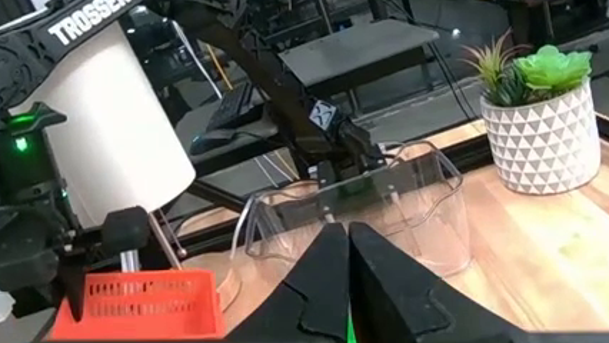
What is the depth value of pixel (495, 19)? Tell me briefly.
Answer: Maybe 3451 millimetres.
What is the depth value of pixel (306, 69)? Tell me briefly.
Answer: Maybe 1237 millimetres.
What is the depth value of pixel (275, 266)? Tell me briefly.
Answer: Maybe 671 millimetres.
